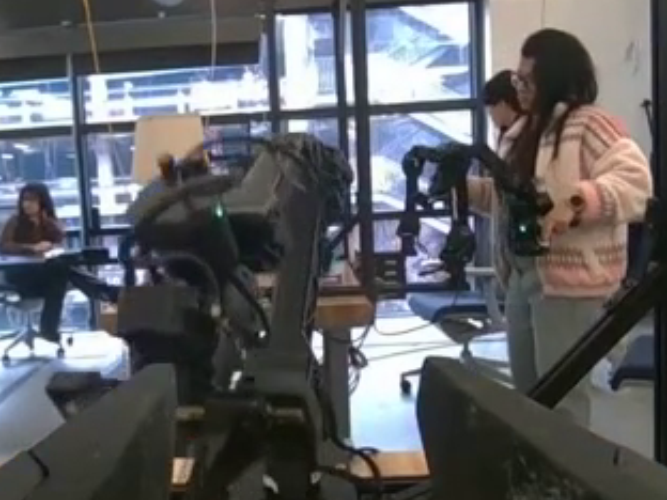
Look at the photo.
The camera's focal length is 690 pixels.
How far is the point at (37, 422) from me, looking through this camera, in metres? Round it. 3.5 m.
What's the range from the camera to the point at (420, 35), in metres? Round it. 4.1 m.
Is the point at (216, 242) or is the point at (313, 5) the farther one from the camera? The point at (313, 5).
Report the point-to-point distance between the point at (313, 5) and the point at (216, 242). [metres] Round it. 4.0 m.
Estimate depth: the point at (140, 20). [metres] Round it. 4.2 m.
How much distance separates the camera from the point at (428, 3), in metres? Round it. 4.1 m.
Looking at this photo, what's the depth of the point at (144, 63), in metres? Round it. 4.2 m.
